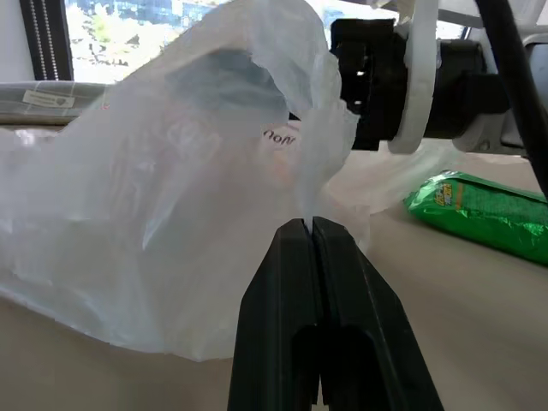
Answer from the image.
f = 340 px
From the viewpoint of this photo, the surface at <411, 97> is 0.142m away.
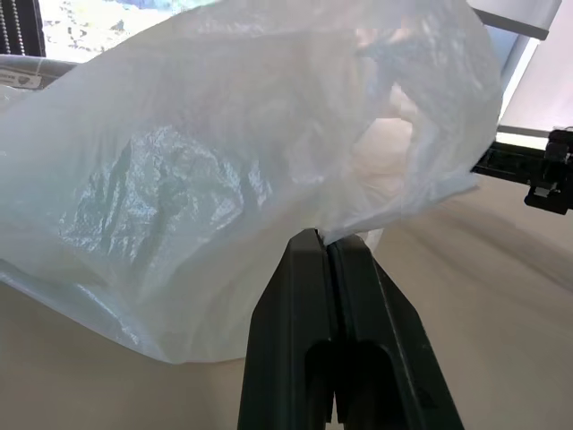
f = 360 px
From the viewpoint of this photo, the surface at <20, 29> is 0.567m away.
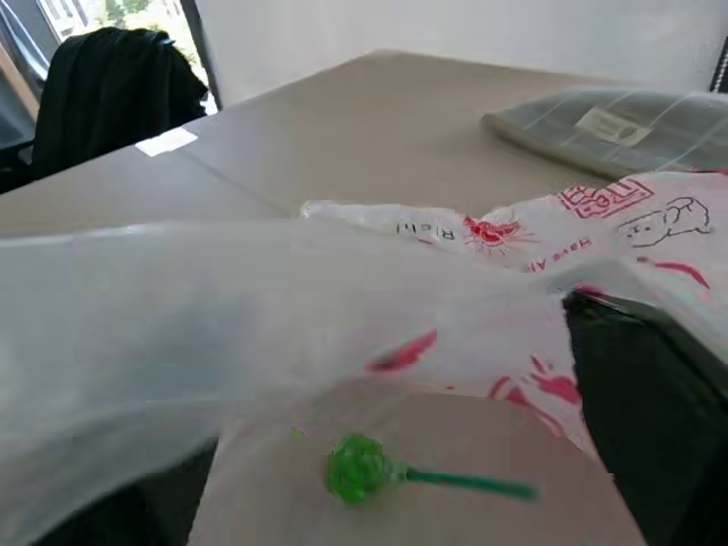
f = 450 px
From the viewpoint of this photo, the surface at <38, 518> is 0.063m away.
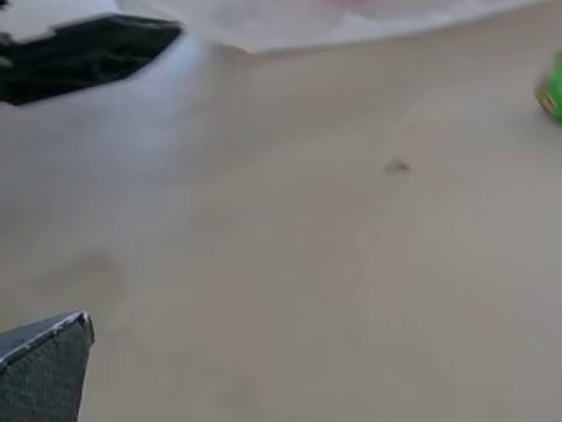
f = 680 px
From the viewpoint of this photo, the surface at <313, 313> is 0.191m away.
